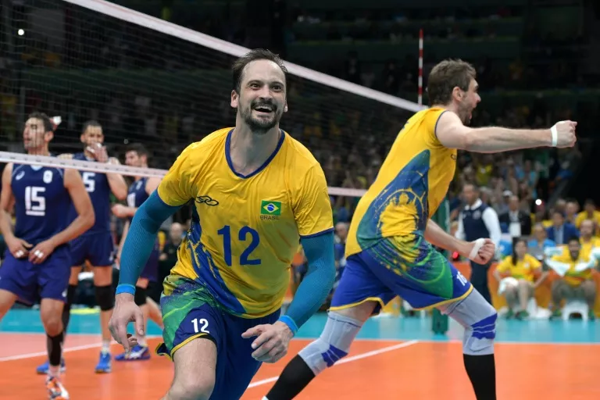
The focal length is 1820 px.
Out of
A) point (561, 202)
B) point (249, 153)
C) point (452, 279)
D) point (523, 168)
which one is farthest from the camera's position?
point (523, 168)

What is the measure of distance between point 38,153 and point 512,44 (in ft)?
127

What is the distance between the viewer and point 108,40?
39.2m

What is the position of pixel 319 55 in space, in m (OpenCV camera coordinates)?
(0.56, -4.23, 53.47)

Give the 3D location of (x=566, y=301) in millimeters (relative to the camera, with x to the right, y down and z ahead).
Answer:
(4423, 1690, 30187)

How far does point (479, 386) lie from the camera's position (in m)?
11.1

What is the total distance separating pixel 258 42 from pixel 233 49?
38.7 meters

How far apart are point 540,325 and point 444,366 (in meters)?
10.1

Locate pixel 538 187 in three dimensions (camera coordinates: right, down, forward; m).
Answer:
(5.69, -0.31, 43.41)

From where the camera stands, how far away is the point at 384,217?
37.3ft

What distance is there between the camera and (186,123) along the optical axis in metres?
28.2

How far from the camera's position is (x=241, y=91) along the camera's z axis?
7.95 meters

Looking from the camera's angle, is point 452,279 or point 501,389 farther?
point 501,389

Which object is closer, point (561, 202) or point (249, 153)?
point (249, 153)

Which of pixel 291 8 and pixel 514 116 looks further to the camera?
pixel 291 8

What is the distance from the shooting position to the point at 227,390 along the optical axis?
8.34 m

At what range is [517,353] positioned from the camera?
2047 centimetres

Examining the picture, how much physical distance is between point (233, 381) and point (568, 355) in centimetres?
1246

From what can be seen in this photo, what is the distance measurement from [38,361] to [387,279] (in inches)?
337

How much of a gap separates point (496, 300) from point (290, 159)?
23.3 meters

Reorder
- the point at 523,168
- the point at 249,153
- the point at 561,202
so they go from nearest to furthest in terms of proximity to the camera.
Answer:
the point at 249,153, the point at 561,202, the point at 523,168

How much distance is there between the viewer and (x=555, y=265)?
30062 mm

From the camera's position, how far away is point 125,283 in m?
7.83
